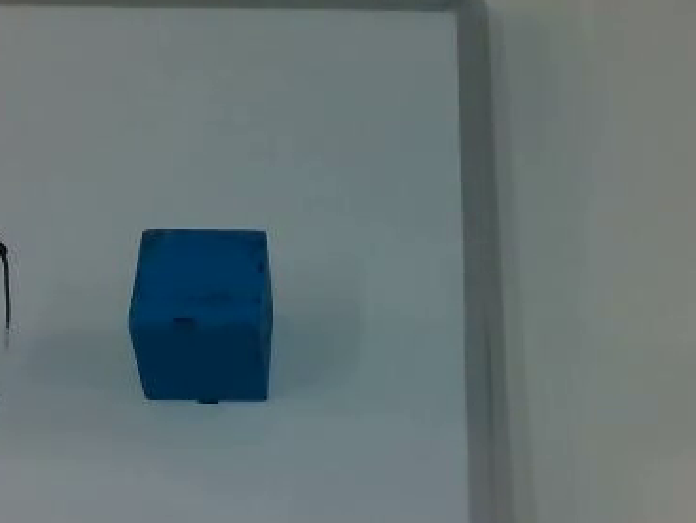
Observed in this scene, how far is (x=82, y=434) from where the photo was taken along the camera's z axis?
0.451m

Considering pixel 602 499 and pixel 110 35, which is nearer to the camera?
pixel 602 499

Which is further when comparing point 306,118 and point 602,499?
point 306,118

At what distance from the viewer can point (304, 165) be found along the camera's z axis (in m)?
0.558

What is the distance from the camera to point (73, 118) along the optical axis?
1.922 ft

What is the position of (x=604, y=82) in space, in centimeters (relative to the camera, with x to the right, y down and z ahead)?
(13.1, -9.1, 60.4)

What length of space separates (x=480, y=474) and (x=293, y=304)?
11.4 cm

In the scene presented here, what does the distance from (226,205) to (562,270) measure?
0.513ft

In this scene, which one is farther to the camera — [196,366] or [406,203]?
[406,203]

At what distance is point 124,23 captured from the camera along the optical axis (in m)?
0.640

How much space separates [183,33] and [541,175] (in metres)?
0.212

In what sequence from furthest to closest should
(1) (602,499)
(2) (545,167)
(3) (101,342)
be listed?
(2) (545,167) → (3) (101,342) → (1) (602,499)

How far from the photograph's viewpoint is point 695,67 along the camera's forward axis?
611 millimetres

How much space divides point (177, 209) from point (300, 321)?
0.092 metres

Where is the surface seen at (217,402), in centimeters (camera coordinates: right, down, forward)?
(-5.3, 5.7, 46.0)

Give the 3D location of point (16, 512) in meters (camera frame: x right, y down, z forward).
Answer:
(-0.125, 0.094, 0.428)

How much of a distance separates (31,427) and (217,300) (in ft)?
0.320

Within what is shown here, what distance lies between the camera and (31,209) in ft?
1.774

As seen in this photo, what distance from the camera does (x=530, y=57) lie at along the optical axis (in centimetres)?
62.0

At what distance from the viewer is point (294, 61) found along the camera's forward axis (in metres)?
0.613

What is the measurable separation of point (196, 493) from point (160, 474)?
0.056 feet

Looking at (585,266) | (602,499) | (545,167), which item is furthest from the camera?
(545,167)

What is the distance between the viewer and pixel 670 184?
1.808 ft
